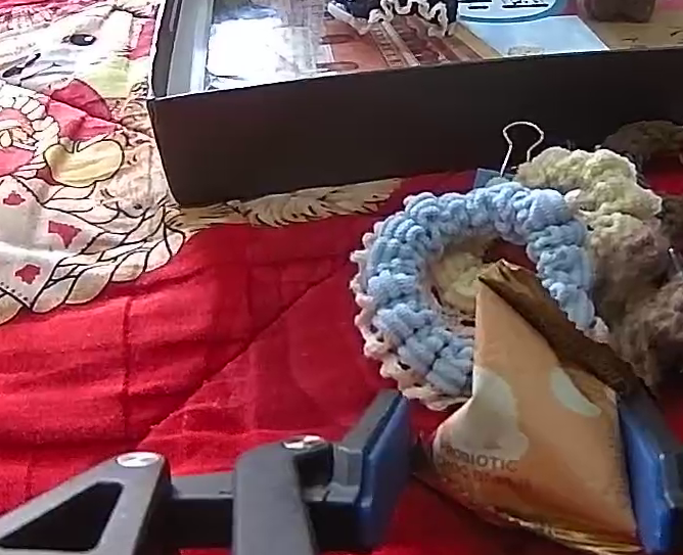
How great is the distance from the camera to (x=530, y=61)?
0.772 ft

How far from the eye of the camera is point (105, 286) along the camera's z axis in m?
0.227

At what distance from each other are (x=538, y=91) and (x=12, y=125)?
0.215 meters

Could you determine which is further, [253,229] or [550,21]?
[550,21]

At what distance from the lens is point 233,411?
0.620 feet

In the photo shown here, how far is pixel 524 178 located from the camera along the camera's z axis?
21.9 cm

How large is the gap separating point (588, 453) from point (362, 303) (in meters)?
0.076

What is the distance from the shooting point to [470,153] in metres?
0.256

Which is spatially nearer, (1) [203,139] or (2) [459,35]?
(1) [203,139]

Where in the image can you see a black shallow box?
(519, 87)

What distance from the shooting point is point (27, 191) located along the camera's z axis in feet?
0.840

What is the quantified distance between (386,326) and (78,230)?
0.122 meters

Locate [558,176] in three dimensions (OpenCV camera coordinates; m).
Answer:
(0.062, -0.029, 0.212)

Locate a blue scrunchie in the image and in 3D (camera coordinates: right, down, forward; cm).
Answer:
[416,281], at (1.9, 0.1, 19.2)

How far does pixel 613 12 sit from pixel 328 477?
30.7 cm

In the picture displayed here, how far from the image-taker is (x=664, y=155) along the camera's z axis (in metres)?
0.250

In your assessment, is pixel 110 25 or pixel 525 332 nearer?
pixel 525 332

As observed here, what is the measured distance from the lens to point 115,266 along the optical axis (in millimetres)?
233

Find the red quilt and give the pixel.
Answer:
(7, 344)

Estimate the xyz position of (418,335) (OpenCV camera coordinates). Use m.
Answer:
(0.018, 0.014, 0.183)
